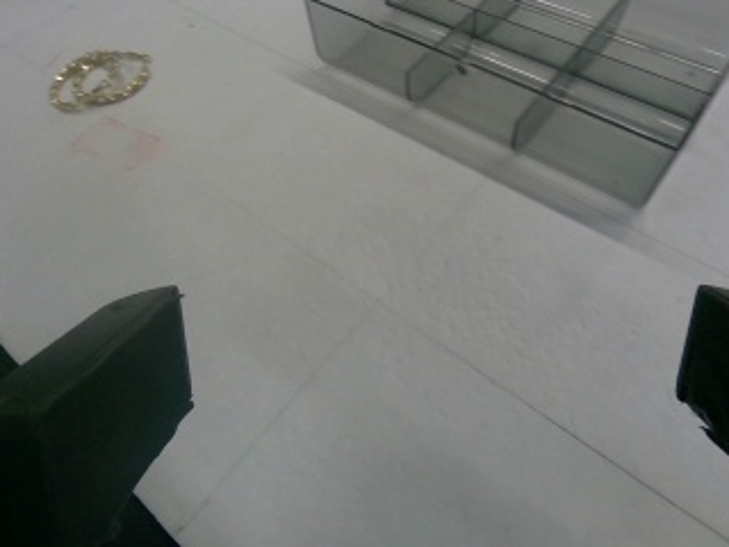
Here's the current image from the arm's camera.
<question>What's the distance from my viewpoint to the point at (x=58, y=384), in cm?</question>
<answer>6.1 cm.</answer>
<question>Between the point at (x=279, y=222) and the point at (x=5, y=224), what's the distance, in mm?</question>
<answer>136 mm.</answer>
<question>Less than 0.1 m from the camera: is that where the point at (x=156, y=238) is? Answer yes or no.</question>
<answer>No.</answer>
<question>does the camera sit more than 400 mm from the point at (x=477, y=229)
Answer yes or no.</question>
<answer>No.</answer>
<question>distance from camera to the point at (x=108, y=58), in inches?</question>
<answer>11.9 in.</answer>
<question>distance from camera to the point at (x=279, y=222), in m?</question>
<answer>0.227 m.</answer>
